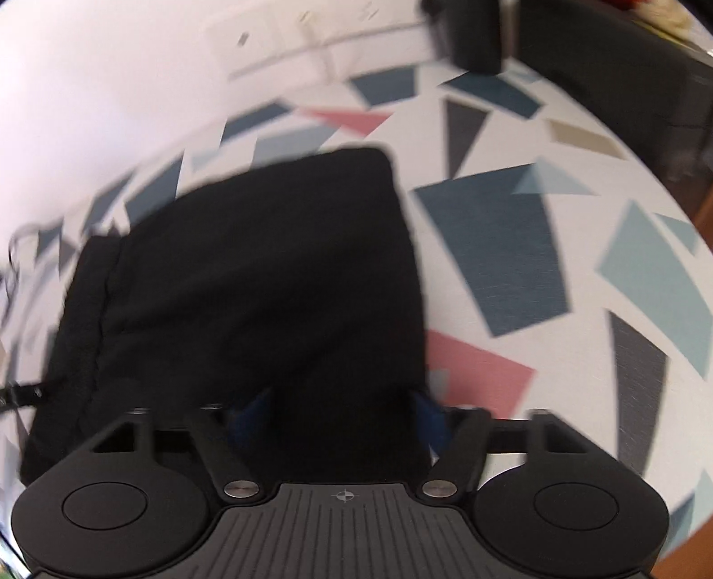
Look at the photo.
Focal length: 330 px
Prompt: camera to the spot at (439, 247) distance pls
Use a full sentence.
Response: From the viewpoint of this photo, the spot at (439, 247) is 22.8cm away.

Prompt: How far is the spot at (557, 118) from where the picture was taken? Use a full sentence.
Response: The spot at (557, 118) has a depth from the camera of 29.0cm.

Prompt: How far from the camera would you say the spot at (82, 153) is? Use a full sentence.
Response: Relative to the camera, the spot at (82, 153) sits at a depth of 38.7cm.

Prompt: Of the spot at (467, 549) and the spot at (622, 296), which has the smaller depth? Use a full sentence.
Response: Looking at the spot at (467, 549) and the spot at (622, 296), what sits nearer the lens is the spot at (467, 549).

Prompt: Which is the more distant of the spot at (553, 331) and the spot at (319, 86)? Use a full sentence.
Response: Between the spot at (553, 331) and the spot at (319, 86), the object deeper in the scene is the spot at (319, 86).

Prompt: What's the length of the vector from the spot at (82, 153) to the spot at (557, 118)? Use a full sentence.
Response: The actual distance between the spot at (82, 153) and the spot at (557, 118) is close to 68.1cm.

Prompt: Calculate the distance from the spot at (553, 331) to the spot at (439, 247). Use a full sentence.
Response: The spot at (553, 331) and the spot at (439, 247) sit about 9.5cm from each other.

